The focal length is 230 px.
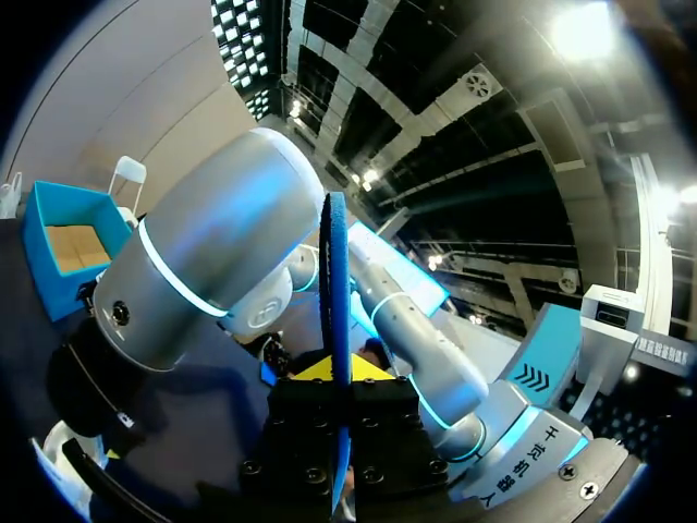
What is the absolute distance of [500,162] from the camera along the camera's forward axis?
4.365m

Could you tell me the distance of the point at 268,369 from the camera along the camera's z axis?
910 mm

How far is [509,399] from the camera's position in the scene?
37.5cm

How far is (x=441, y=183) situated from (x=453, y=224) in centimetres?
162.8

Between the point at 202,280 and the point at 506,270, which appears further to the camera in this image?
the point at 506,270

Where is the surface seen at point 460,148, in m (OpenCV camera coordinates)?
(3.024, -3.139, 5.010)

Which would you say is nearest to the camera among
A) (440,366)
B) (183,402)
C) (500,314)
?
(440,366)

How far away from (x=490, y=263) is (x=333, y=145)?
7390mm

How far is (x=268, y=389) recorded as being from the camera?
79.8cm

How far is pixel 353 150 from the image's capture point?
8.007 metres

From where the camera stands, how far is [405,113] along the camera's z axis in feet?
16.955

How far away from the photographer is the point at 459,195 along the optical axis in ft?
20.383

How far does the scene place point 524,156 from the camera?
368.1cm

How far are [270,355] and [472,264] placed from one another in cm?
811.8

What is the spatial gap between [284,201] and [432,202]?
811.1 cm

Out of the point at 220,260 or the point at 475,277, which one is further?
the point at 475,277

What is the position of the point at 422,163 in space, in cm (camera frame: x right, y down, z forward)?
(237.0, -322.3, 644.9)

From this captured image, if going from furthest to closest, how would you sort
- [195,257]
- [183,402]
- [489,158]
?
[489,158], [183,402], [195,257]

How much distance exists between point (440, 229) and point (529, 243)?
11.464 feet

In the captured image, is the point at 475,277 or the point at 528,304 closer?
the point at 528,304

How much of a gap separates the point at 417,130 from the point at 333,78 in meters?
3.122

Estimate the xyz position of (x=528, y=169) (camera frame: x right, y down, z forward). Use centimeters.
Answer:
(431.3, -230.4, 380.8)

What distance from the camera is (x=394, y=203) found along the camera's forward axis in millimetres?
8836
